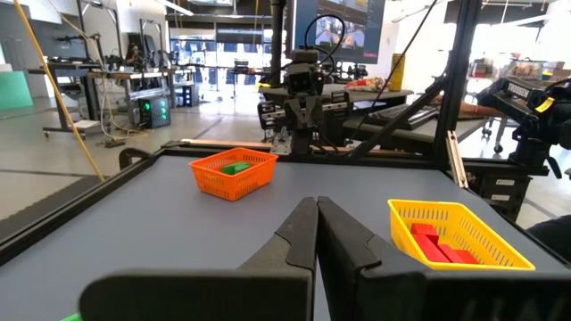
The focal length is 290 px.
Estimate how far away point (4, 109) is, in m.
4.251
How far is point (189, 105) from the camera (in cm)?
511.5
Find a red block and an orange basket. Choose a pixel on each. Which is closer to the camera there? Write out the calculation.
Red block: pixel (419, 228), depth ≈ 40.6 cm
Orange basket: pixel (228, 186), depth ≈ 51.6 cm
Depths: 40.6 < 51.6
Closer: red block
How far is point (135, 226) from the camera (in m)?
0.445
